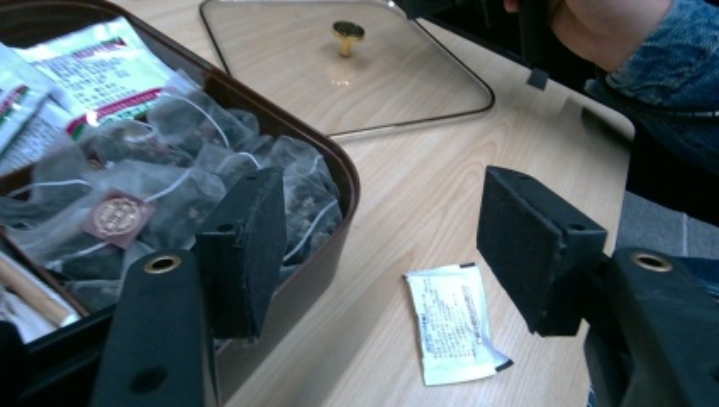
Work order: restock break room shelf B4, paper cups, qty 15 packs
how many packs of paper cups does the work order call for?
15 packs
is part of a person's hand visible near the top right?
yes, part of a hand
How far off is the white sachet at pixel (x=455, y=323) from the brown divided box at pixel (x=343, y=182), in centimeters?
I'd say 10.3 cm.
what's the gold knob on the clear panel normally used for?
It's a handle for gripping and lifting the panel.
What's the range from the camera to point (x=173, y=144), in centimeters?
Depth: 18.0 cm.
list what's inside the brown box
mesh bags with strings, printed packets
